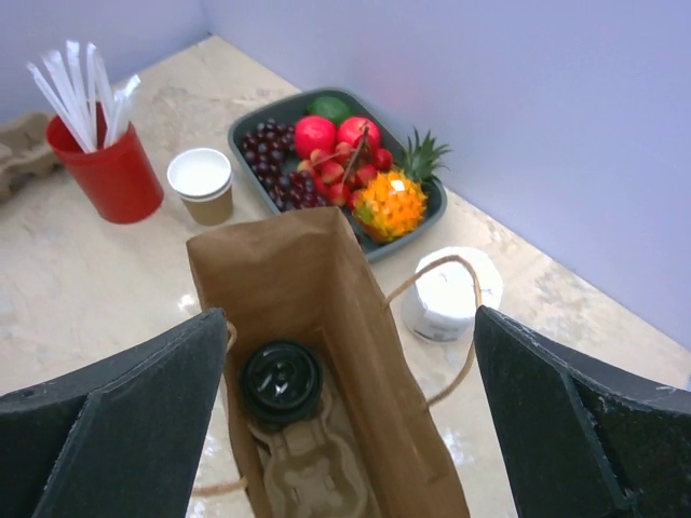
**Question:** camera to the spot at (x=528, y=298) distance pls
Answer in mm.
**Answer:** 663 mm

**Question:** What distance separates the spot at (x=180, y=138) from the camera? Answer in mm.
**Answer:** 773 mm

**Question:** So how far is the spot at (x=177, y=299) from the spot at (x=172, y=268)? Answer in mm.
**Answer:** 55 mm

